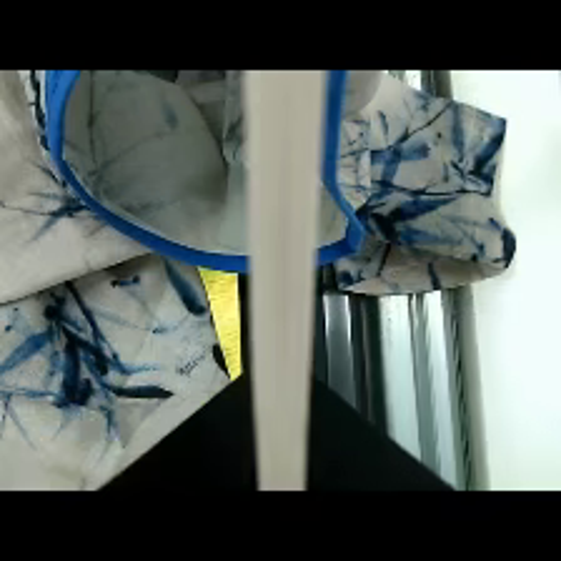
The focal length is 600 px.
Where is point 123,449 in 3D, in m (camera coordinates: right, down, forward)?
(-0.047, 0.054, 0.205)

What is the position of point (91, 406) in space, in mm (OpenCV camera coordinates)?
(-57, 39, 201)

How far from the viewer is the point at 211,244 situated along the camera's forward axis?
9.28 inches

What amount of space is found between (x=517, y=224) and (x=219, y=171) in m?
0.15

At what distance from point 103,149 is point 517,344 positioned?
0.20 metres

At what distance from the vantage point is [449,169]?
263mm

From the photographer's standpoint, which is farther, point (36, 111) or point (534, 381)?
point (534, 381)

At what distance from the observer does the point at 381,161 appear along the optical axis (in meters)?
0.25

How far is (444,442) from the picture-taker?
0.27 meters

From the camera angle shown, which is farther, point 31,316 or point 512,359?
point 512,359

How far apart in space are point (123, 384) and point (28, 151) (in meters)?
0.09

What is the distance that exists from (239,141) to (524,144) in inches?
5.79

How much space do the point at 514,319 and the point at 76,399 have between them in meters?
0.20

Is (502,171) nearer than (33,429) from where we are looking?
No

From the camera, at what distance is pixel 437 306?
27.8 cm

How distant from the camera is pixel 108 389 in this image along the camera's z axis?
208mm

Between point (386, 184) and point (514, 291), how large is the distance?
9.1 centimetres

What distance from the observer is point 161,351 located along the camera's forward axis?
0.732 ft

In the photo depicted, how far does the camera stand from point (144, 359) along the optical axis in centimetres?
22.0

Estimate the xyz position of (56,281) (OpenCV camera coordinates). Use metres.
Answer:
(-0.069, -0.003, 0.203)

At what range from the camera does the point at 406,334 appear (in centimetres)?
27.4
